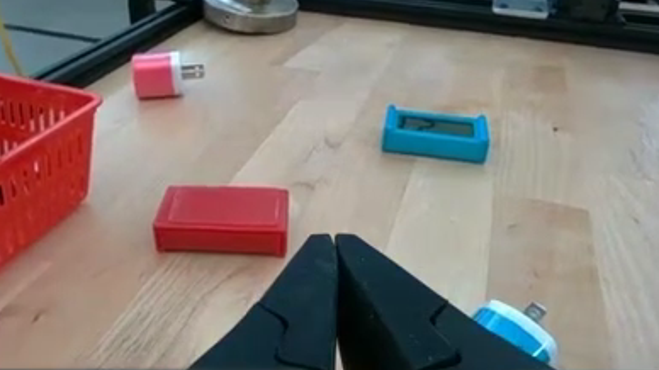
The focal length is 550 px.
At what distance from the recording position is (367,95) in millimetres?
406

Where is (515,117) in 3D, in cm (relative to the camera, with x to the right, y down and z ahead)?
(12.6, -4.6, 38.8)

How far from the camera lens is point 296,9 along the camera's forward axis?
0.525m

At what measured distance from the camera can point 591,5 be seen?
1.708 feet

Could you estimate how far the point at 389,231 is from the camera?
10.83 inches

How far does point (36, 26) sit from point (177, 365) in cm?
313.3

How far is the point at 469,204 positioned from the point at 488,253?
0.128 feet

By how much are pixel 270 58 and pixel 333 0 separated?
5.69 inches

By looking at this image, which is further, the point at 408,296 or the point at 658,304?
the point at 658,304

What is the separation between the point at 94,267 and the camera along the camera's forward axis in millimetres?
239

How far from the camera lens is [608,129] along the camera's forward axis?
0.379 meters

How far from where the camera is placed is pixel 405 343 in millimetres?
66

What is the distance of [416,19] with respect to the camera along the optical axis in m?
0.547

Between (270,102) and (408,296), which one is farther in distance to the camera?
(270,102)

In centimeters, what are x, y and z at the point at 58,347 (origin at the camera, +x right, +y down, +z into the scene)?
(-10.3, 6.2, 20.2)

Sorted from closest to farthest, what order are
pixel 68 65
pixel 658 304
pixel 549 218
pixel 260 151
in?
1. pixel 658 304
2. pixel 549 218
3. pixel 260 151
4. pixel 68 65

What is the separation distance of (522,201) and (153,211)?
0.639ft

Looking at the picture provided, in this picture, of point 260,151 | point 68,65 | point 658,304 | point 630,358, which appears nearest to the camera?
point 630,358

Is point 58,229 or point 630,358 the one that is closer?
point 630,358

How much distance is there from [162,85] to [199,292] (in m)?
0.197

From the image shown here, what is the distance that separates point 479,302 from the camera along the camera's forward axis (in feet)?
0.786

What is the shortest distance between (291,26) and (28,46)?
2.528 meters

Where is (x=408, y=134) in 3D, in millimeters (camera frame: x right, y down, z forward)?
(46, -30, 332)
